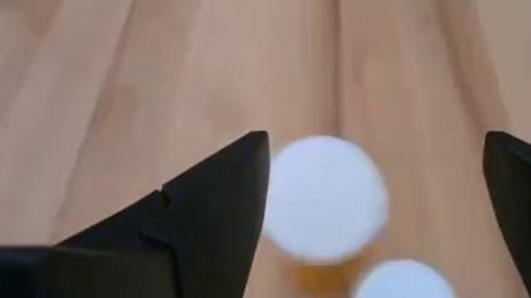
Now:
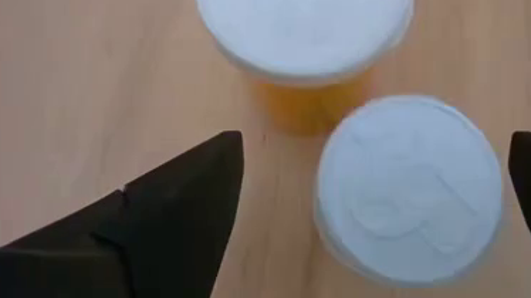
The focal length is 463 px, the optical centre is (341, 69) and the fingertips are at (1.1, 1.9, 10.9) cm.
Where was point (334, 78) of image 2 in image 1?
[346, 258]
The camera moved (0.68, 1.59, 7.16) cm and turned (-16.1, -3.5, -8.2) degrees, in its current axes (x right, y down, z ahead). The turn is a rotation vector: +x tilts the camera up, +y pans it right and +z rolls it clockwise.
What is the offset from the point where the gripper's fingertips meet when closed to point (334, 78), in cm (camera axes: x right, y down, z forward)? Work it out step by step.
Same point in image 1: (346, 258)
Lens distortion: small
With the camera's turn undone = (346, 258) rotated by (16.1, 3.5, 8.2) degrees = (357, 120)
Parallax in y = 120 - 78 = 42 px
Pixels from centre = 120 - 69 = 51 px
Depth = (focal length * move down - pixels from centre * move ahead) / parallax = (463 * 1.59 - 51 * 7.16) / 42 = (736.17 - 365.16) / 42 = 371.01 / 42 = 8.8 cm
Right of the camera = (x - centre x) * depth / focal length = (334 - 341) * 8.8 / 463 = -0.1 cm
Down from the camera = (y - centre y) * depth / focal length = (78 - 69) * 8.8 / 463 = 0.2 cm
From the fingertips = (right, down, depth) - fingertips = (-0.1, 0.2, 8.8) - (1.1, 1.9, 10.9) = (-1.2, -1.7, -2.1) cm
Between the fingers? no
